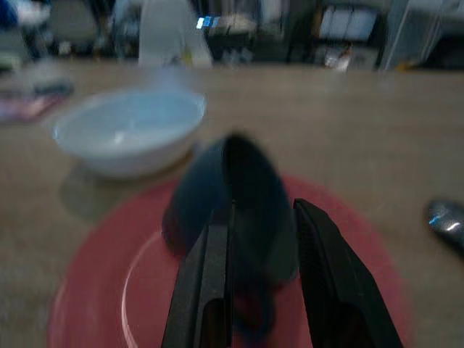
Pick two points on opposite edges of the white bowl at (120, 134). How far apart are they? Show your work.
Real size ≈ 13.8 cm
Edge pixels: (54, 134), (193, 134)
Size in the image = 193 − 54 = 139 px
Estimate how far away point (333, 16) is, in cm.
123.8
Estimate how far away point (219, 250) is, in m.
0.08
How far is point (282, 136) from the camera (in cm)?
36.6
